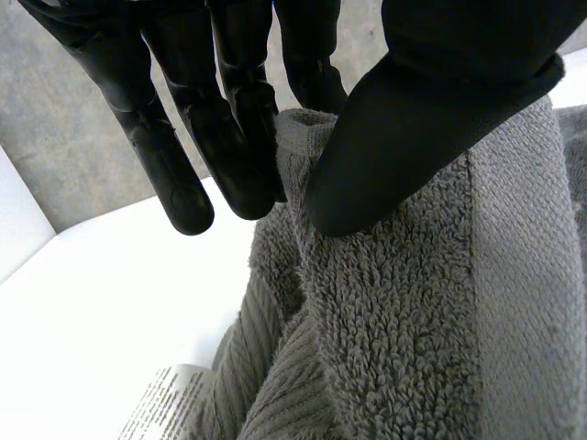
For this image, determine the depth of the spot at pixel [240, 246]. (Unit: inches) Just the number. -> 14.6
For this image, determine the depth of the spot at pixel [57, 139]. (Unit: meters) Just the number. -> 0.613
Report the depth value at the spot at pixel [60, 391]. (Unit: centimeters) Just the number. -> 25.0
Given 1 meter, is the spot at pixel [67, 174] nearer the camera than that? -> yes
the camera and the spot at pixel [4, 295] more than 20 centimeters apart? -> yes
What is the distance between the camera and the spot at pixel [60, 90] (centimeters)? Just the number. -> 58.9
